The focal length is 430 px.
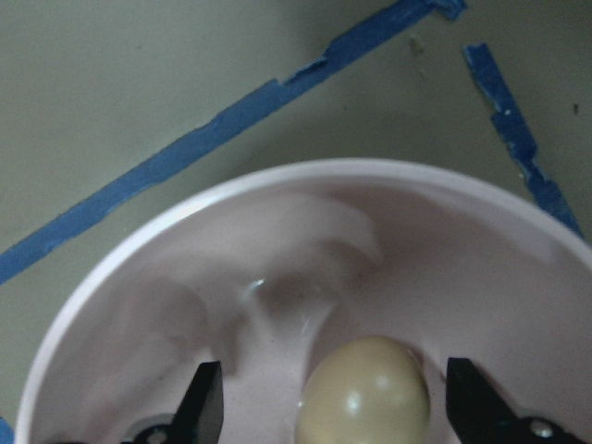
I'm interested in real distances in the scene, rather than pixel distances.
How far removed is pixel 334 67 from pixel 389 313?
0.092m

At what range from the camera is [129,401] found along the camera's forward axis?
0.120 meters

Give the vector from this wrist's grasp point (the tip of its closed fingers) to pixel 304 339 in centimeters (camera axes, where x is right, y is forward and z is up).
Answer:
(-1.0, 0.5, 1.3)

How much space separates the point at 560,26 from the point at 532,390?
130mm

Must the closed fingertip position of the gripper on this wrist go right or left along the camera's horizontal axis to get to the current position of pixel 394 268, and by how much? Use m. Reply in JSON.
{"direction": "right", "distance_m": 0.023}

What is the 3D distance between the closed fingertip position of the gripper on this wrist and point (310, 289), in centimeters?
3.4

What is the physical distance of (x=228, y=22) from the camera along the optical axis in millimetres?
149

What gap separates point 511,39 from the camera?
0.484 ft

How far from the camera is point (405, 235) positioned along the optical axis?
15.3 centimetres

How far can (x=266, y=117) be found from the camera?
0.154m

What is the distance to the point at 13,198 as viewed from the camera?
0.530 feet

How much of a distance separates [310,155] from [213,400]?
0.291 feet

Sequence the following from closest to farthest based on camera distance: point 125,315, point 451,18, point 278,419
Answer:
1. point 125,315
2. point 451,18
3. point 278,419

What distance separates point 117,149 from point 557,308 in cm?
17.0

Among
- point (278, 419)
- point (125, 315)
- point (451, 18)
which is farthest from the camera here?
point (278, 419)

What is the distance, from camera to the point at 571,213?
0.158m

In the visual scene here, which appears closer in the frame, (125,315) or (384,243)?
(125,315)

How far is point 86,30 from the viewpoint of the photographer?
0.493ft

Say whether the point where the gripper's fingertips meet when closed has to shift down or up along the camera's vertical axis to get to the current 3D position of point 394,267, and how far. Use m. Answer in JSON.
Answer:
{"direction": "up", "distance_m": 0.041}

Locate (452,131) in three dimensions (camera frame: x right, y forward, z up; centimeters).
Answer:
(5.5, 15.4, 3.2)

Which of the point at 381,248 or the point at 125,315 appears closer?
the point at 125,315

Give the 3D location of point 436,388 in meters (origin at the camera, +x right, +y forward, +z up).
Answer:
(0.053, 0.165, -0.065)

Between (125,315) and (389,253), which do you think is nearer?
(125,315)

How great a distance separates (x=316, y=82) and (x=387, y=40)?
28mm

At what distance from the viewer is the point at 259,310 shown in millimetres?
163

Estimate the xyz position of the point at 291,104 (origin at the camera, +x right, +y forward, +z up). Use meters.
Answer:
(-0.003, 0.153, 0.042)
